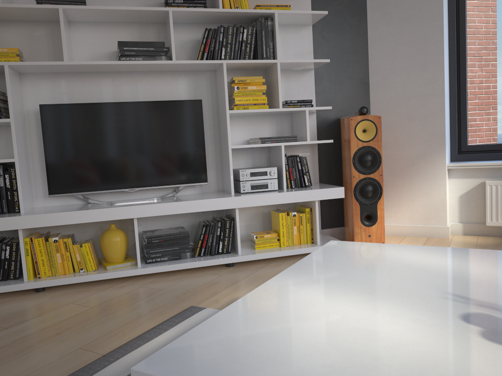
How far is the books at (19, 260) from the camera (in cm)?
286.7
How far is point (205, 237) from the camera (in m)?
3.12
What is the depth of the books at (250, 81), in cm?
328.0
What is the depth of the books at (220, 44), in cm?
316.8
